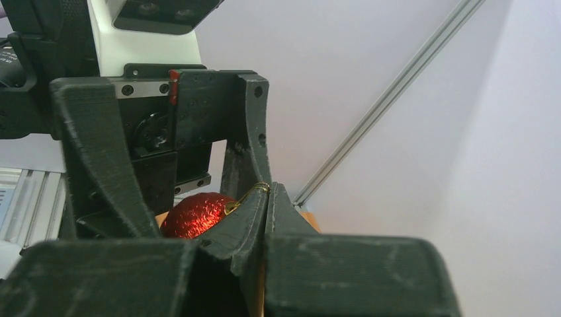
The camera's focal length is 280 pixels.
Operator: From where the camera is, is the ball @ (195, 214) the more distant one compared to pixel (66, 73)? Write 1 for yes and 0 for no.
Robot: 0
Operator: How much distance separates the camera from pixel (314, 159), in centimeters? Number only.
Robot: 95.0
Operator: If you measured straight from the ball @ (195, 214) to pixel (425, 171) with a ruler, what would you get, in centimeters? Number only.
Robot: 71.1
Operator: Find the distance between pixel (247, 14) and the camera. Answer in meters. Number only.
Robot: 0.549
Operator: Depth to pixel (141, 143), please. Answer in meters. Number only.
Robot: 0.159
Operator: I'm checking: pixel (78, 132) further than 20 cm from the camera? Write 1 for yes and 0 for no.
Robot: 0
